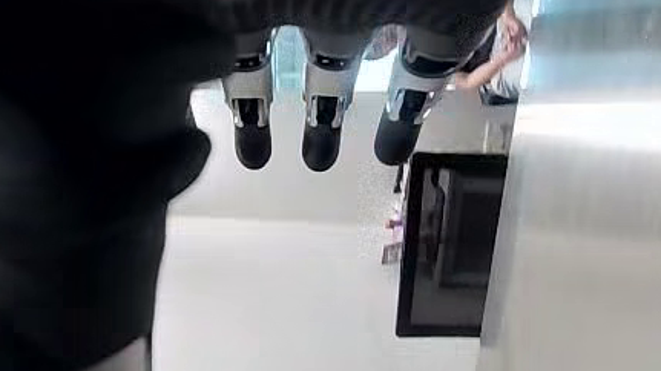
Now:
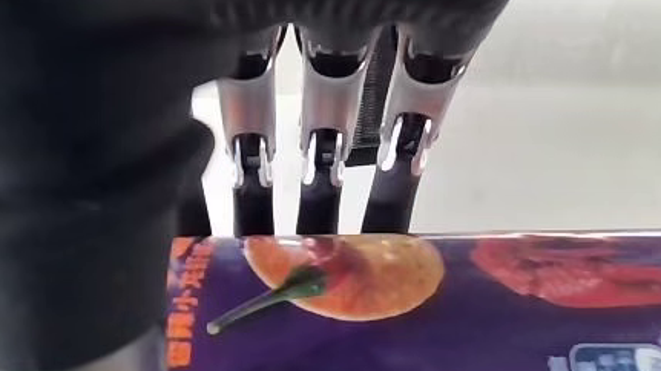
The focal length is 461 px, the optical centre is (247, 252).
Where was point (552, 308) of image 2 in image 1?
out of view
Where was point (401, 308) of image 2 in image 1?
out of view
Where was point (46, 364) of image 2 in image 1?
on the gripper
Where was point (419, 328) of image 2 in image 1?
out of view
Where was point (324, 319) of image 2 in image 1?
out of view
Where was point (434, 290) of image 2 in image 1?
out of view
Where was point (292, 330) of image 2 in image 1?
out of view
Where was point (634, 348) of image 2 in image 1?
out of view
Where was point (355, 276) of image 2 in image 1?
out of view
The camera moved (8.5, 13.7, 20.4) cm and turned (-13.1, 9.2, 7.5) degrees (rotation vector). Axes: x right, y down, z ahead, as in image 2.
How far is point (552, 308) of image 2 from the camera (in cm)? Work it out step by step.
In image 1: out of view, so can't triangulate
Depth by eye ≈ 8.7 cm
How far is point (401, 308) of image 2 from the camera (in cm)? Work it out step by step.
In image 1: out of view, so can't triangulate
Depth by eye ≈ 9.0 cm
